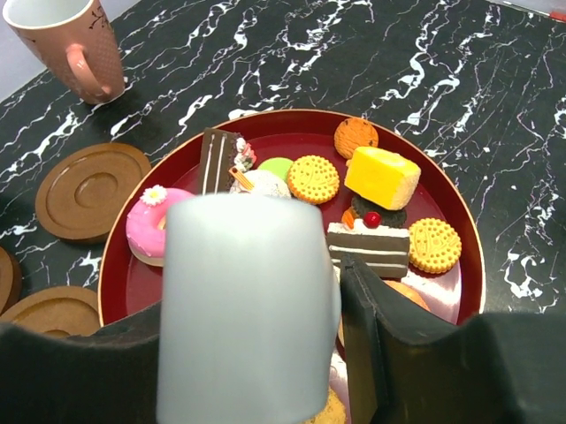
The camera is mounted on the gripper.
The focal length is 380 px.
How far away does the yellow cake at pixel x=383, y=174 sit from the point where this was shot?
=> 30.4cm
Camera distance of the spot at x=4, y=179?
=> 40.3cm
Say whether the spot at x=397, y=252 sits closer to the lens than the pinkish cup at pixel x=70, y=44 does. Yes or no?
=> yes
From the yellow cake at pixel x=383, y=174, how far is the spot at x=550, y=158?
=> 19.3cm
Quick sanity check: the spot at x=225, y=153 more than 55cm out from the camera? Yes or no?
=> no
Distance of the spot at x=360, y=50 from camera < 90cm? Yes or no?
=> yes
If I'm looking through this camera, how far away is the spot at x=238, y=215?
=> 7.2cm
